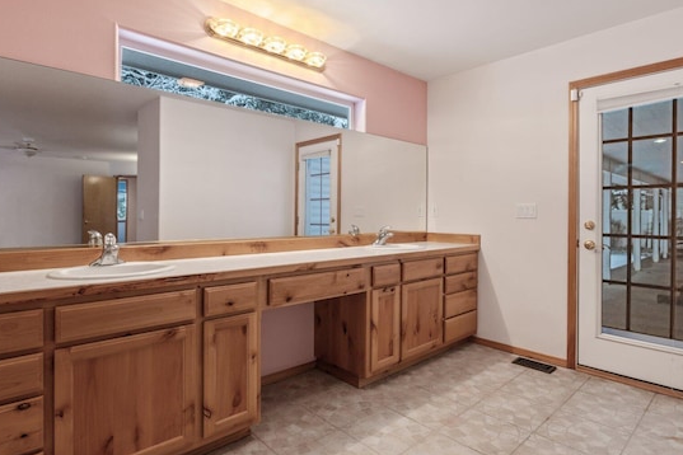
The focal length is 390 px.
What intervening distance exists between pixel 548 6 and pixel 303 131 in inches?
65.0

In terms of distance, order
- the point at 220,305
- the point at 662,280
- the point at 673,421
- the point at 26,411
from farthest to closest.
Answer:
1. the point at 662,280
2. the point at 673,421
3. the point at 220,305
4. the point at 26,411

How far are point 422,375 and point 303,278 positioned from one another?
1.19m

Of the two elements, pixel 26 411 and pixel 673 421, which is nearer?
pixel 26 411

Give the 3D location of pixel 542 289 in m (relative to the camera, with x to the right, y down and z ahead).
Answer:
(1.46, 0.45, 2.82)

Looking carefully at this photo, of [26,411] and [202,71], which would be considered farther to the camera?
[202,71]

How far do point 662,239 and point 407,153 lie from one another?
1.84 meters

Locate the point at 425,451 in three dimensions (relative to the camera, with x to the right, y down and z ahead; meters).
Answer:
(0.37, 0.99, 1.74)

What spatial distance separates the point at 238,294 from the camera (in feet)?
5.61

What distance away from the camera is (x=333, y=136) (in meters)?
2.77

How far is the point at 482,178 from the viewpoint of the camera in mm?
3117

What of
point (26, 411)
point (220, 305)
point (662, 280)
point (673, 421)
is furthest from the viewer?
point (662, 280)

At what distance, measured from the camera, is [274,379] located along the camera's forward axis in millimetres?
2481

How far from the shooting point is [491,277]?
310 cm

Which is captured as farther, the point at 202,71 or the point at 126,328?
the point at 202,71

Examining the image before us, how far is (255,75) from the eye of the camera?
241cm

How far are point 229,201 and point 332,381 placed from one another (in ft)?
4.24

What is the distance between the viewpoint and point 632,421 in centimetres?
200

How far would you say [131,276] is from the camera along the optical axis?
1466 millimetres

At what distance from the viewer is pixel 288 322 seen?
8.43 ft

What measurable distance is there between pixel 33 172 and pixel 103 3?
2.78 feet

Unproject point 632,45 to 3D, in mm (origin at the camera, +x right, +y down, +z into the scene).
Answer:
(1827, -1144, 2382)

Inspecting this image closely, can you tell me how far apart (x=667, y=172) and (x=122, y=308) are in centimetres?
295
